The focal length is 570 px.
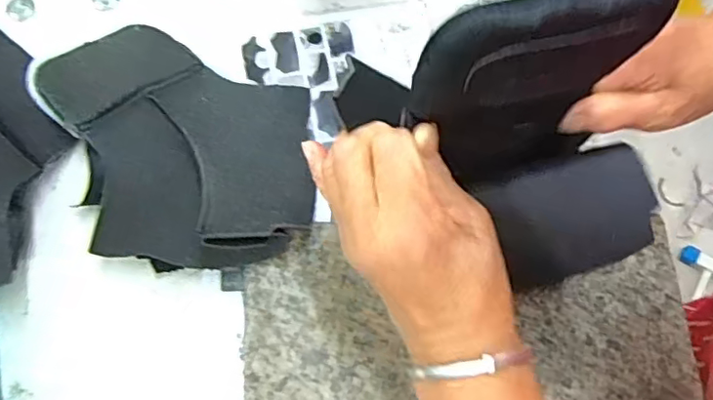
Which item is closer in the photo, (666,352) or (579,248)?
(579,248)

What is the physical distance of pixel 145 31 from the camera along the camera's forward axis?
44.5cm

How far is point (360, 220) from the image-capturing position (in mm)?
241

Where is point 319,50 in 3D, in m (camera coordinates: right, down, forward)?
(-0.030, -0.122, 0.465)

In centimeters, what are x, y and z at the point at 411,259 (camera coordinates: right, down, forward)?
(2.3, 2.4, 23.7)

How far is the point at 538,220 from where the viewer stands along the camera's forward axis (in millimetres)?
292

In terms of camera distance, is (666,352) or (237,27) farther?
(237,27)

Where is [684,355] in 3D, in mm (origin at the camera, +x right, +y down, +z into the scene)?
(220, 104, 384)

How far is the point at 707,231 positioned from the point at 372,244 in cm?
111.7

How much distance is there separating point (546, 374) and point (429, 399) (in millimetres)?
139

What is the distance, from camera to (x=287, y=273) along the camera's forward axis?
37.7cm

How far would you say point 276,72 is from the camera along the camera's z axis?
0.46 meters

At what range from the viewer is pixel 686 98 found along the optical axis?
288mm

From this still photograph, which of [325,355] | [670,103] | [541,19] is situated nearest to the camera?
[541,19]

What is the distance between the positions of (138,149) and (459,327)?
0.828 ft

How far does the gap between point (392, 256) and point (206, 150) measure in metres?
0.20

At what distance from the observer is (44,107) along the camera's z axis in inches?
15.55

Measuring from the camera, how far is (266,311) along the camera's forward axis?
368 millimetres

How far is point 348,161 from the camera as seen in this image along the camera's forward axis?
0.811 feet

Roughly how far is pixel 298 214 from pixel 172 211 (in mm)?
90

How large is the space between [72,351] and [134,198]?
0.11 metres

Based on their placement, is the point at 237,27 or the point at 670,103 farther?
the point at 237,27

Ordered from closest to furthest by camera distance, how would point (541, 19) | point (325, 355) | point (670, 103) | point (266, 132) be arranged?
point (541, 19) < point (670, 103) < point (325, 355) < point (266, 132)
